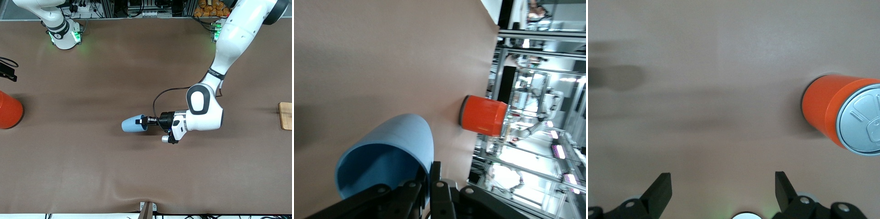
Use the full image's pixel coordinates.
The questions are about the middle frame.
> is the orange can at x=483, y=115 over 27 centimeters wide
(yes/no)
No
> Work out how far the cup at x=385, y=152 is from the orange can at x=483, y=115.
65.0 centimeters
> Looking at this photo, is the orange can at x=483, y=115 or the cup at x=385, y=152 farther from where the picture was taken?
The orange can
